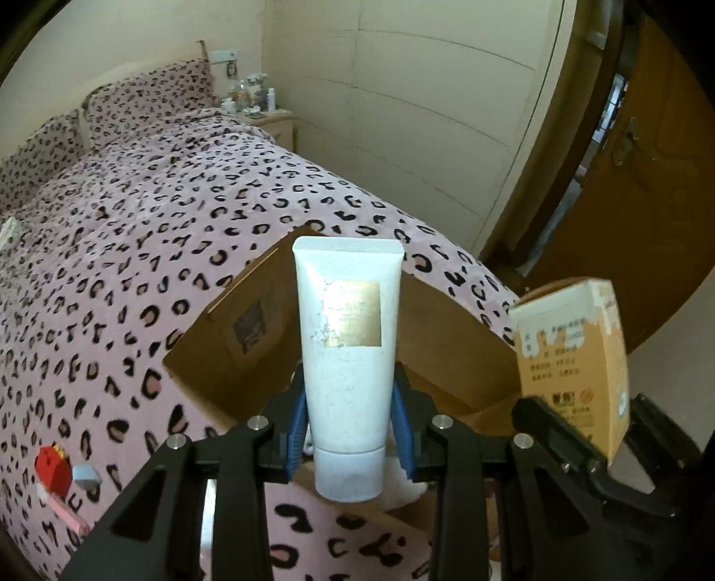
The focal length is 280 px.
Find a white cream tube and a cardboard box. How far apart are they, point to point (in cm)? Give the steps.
White cream tube: pixel (348, 279), depth ~ 10.1 cm
Cardboard box: pixel (567, 323), depth ~ 8.2 cm
Offset across the image ~ 8.7 cm
Depth offset = 10.1 - 8.2 = 1.9 cm
Distance = sqrt(offset across the image**2 + depth offset**2) = sqrt(8.7**2 + 1.9**2) = 8.9 cm
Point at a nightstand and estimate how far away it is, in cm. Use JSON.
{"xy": [279, 122], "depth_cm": 132.5}
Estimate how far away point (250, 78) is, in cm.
124.5
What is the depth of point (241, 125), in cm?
81.2
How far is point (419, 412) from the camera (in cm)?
8.3
